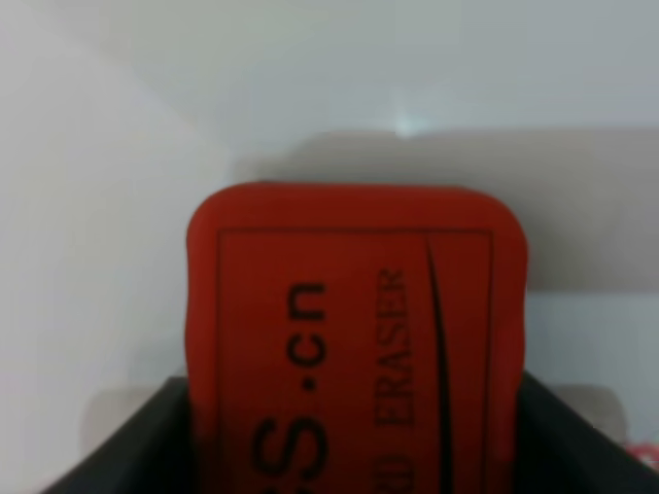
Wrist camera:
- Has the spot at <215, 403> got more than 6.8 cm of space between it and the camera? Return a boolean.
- True
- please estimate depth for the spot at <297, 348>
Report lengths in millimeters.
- 105 mm.
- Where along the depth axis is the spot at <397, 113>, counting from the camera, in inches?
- 4.5 in.
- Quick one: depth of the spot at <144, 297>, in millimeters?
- 122 mm.
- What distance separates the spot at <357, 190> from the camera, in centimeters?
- 10.4 cm.
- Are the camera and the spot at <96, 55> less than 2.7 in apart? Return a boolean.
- False
